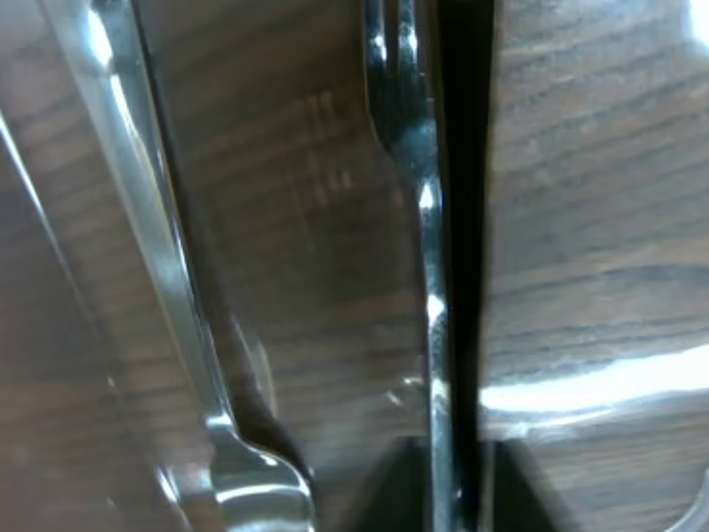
Input: Estimate the true distance between pixel (x=277, y=411) and pixel (x=133, y=39). Use a full sentence.
Output: The vector from pixel (x=277, y=411) to pixel (x=133, y=39) has a length of 9.7 cm.
Input: How far from the camera would you say pixel (x=690, y=248) is? Use a full sentence.
Output: The distance from the camera to pixel (x=690, y=248) is 14.0 cm.
Input: Tell me the distance between pixel (x=231, y=73) and pixel (x=306, y=37). Use a full sentence.
Output: The estimated distance from pixel (x=306, y=37) to pixel (x=231, y=73) is 1.8 cm.
Input: Compute the depth of pixel (x=277, y=411) in camera coordinates. Use a full sentence.
Output: Looking through the camera, pixel (x=277, y=411) is about 17.4 cm away.
Input: Is pixel (x=231, y=73) or is pixel (x=512, y=433) the farther one from the camera? Use a full sentence.
Output: Between pixel (x=231, y=73) and pixel (x=512, y=433), the one lying at greater depth is pixel (x=512, y=433).
Input: How far away from the viewer does pixel (x=133, y=39) sit? Use a full sentence.
Output: Pixel (x=133, y=39) is at a depth of 13.9 cm.
